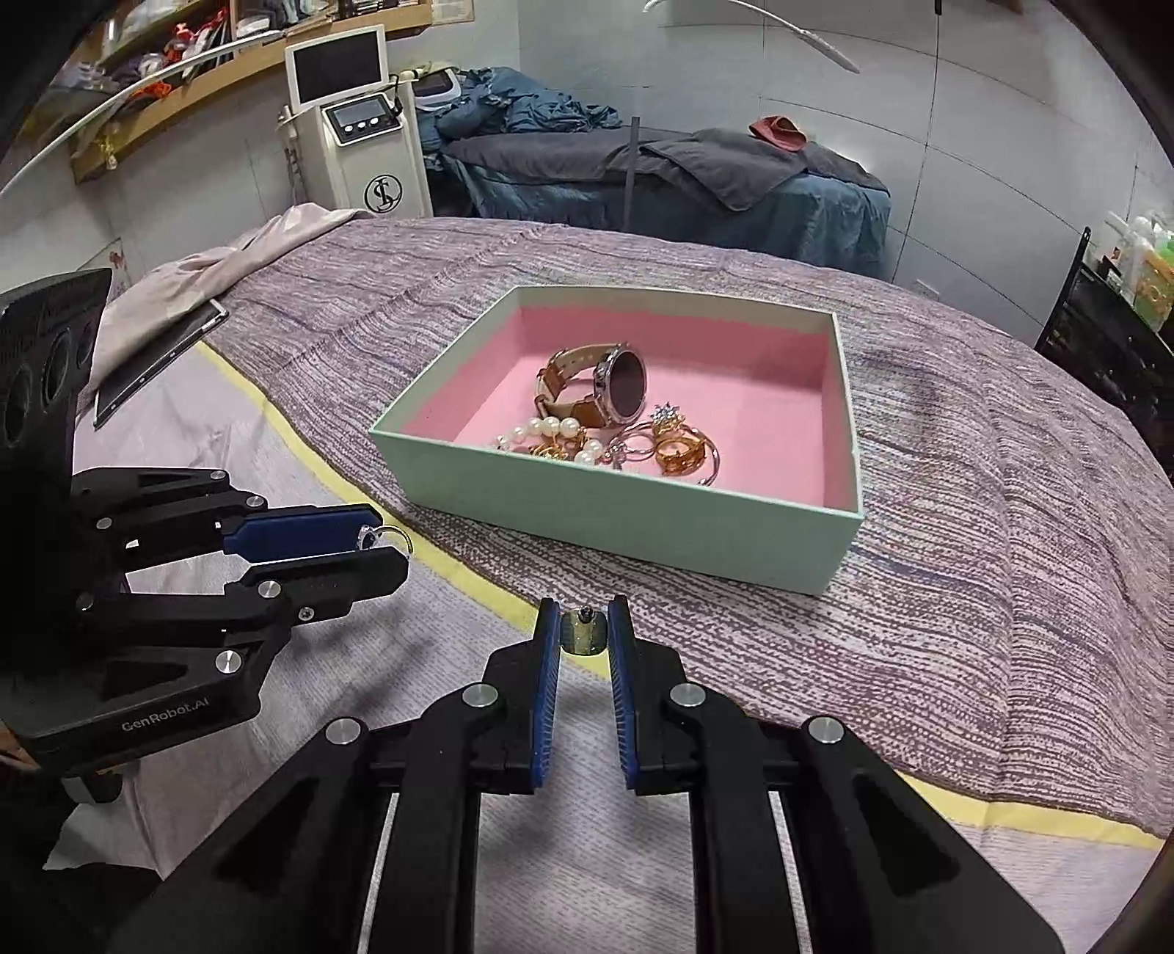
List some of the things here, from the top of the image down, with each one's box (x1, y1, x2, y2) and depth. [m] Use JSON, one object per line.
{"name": "massage bed", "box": [438, 130, 892, 277], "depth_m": 0.649}
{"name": "green pink box", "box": [370, 286, 864, 594], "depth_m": 0.244}
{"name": "wristwatch", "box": [535, 343, 646, 429], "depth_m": 0.223}
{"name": "pearl bracelet", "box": [494, 415, 606, 466], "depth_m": 0.218}

